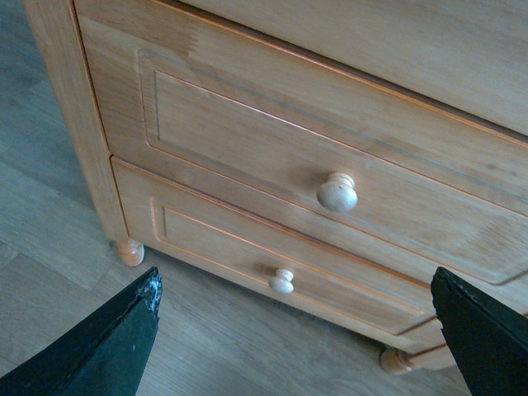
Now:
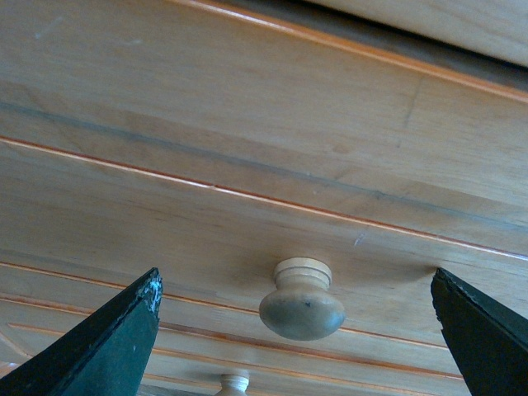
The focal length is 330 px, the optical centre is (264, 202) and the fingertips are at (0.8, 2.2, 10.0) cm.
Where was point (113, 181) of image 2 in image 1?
[267, 122]
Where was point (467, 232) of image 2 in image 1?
[417, 166]
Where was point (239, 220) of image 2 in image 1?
[316, 148]
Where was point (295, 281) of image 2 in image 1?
[336, 180]
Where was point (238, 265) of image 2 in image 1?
[309, 174]
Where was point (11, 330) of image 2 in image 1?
[162, 212]
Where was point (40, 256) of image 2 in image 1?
[211, 159]
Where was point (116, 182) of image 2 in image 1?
[268, 123]
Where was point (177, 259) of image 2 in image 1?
[280, 167]
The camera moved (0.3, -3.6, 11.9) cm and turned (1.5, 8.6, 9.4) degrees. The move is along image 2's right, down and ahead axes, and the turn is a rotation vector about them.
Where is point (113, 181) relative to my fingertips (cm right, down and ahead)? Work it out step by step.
Match in image 1: (267, 122)
Lens distortion: small
Without the rotation = (267, 122) rotated by (-1.5, -8.6, -9.4) degrees = (205, 135)
Shift in x = 205 - 113 = 92 px
Pixels from centre = 205 - 264 = -59 px
Depth = (focal length * move right - pixels from centre * move ahead) / shift = (330 * 0.3 - (-59) * 11.9) / 92 = (99 - (-702.1)) / 92 = 801.1 / 92 = 8.7 cm
Right of the camera = (x - centre x) * depth / focal length = (113 - 264) * 8.7 / 330 = -4.0 cm
Down from the camera = (y - centre y) * depth / focal length = (181 - 202) * 8.7 / 330 = -0.6 cm
From the fingertips = (right, down, depth) - fingertips = (-4.0, -0.6, 8.7) - (0.8, 2.2, 10.0) = (-4.8, -2.8, -1.3) cm
If I closed now, would that point be between the fingertips? no
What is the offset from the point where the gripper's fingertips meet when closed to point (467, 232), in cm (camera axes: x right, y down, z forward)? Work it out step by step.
Match in image 1: (417, 166)
Lens distortion: small
Without the rotation = (417, 166) rotated by (-1.5, -8.6, -9.4) degrees = (354, 157)
Shift in x = 354 - 467 = -113 px
Pixels from centre = 354 - 264 = 90 px
Depth = (focal length * move right - pixels from centre * move ahead) / shift = (330 * 0.3 - 90 * 11.9) / (-113) = (99 - 1071) / (-113) = -972 / (-113) = 8.6 cm
Right of the camera = (x - centre x) * depth / focal length = (467 - 264) * 8.6 / 330 = 5.3 cm
Down from the camera = (y - centre y) * depth / focal length = (232 - 202) * 8.6 / 330 = 0.8 cm
From the fingertips = (right, down, depth) - fingertips = (5.3, 0.8, 8.6) - (0.8, 2.2, 10.0) = (4.5, -1.4, -1.4) cm
If I closed now, would that point be between the fingertips? no
